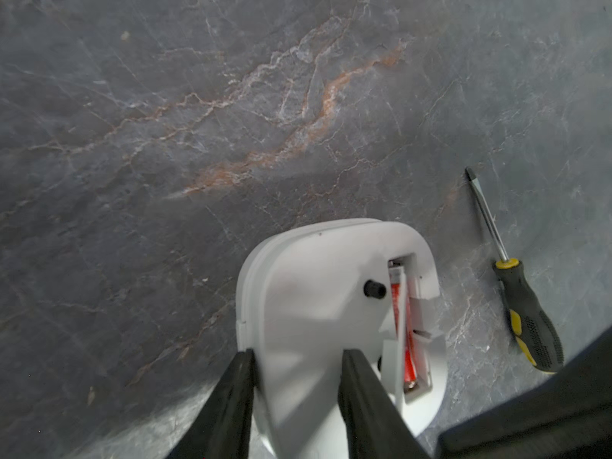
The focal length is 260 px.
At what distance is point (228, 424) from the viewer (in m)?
0.067

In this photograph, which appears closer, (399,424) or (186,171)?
(399,424)

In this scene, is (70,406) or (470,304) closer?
(70,406)

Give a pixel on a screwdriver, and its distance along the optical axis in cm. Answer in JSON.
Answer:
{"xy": [528, 322], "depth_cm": 20.0}

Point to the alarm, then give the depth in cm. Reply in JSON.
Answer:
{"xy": [313, 294], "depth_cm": 9.6}

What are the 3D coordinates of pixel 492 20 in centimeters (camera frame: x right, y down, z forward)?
(16.3, -17.2, 22.9)

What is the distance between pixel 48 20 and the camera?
0.295 ft

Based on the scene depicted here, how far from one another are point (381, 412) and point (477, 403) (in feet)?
0.587

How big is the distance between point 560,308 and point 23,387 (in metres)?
0.380

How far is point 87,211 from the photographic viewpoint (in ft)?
0.307

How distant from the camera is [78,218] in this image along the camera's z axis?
0.303ft

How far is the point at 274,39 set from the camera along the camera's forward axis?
0.434 feet

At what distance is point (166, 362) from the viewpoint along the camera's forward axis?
0.342 feet

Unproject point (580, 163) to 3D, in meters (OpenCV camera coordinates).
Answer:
(0.301, -0.068, 0.295)

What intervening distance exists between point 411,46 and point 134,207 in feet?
0.650

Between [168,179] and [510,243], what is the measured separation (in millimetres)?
259

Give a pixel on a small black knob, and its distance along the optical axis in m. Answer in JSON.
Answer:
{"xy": [375, 289], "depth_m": 0.106}

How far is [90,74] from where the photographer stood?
0.095 m

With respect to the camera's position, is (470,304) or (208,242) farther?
(470,304)

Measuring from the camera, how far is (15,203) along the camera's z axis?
8.4cm
